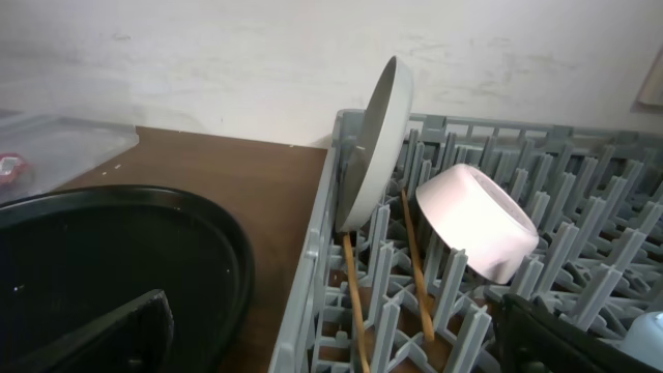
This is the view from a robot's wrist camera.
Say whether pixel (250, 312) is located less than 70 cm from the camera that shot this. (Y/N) Y.
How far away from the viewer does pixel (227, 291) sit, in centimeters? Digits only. 32.9
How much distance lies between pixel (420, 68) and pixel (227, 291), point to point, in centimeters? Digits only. 44.6
